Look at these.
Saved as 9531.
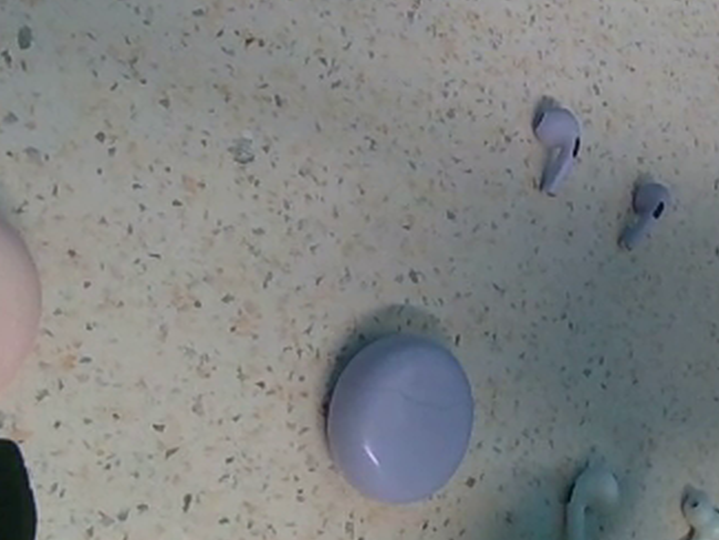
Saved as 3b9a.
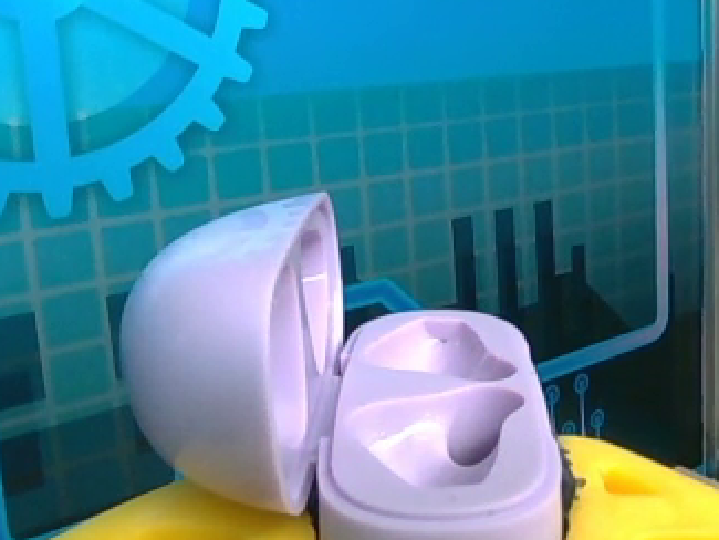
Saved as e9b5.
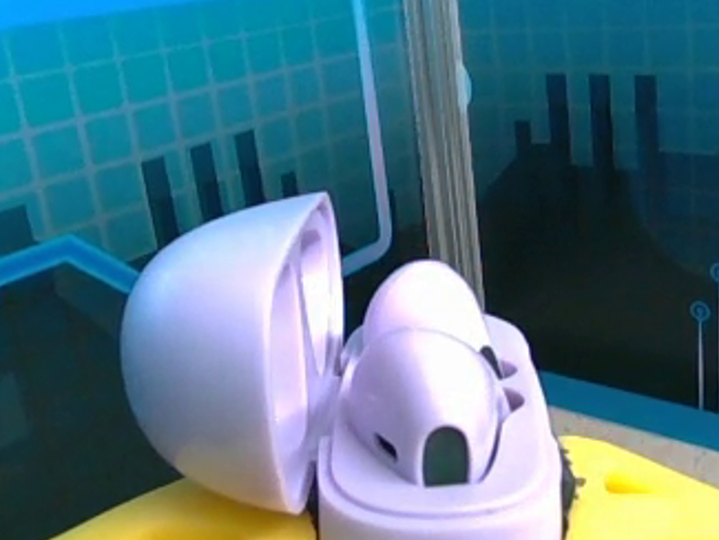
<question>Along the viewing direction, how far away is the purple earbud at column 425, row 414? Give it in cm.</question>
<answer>roughly 6.2cm</answer>
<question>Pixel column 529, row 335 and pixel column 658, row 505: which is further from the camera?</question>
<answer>pixel column 529, row 335</answer>
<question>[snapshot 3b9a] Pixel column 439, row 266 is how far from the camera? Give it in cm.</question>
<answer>roughly 66.3cm</answer>
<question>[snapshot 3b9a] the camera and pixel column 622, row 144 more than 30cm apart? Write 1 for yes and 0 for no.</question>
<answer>1</answer>
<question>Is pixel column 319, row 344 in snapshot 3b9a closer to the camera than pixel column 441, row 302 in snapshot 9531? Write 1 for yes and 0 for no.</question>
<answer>1</answer>
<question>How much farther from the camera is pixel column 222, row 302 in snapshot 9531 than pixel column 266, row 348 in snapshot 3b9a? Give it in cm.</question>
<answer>17.6cm</answer>
